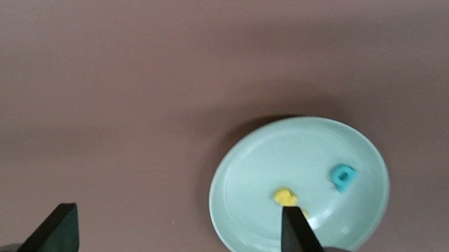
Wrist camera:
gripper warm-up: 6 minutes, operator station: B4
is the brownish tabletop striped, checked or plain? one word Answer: Plain
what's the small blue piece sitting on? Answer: a pale mint plate
Depth to the point seen at (284,196), please. [millimetres] Answer: The range from the camera to the point seen at (284,196) is 401 mm.
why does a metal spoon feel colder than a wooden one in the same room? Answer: Metal conducts heat away from your hand faster than wood does.
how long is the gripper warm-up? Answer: The gripper warm-up is 6 minutes.
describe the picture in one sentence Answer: A pale mint plate holding a small blue letter-like piece and a small yellow piece sits on a brownish surface, with dark gripper fingers at the bottom edge.
left or right to line up w/ the point seen at (284,196)? Answer: To bring the tool in line with the point seen at (284,196), nudge it right.
